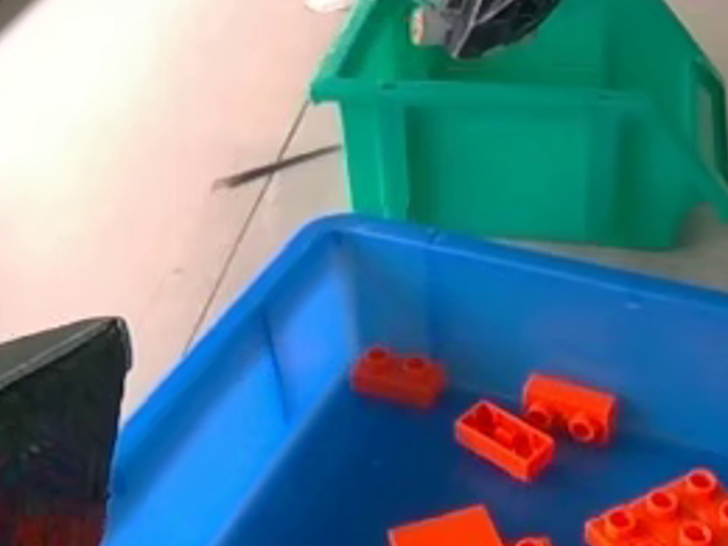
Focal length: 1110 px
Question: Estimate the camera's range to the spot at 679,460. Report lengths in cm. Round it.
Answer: 35

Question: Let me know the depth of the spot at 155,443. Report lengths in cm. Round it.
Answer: 30

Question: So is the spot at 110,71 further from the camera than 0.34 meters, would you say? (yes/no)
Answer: Yes.

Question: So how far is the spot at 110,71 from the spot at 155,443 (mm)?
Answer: 379

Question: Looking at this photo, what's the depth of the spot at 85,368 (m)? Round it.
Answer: 0.09

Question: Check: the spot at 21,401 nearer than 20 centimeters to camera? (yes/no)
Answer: Yes.

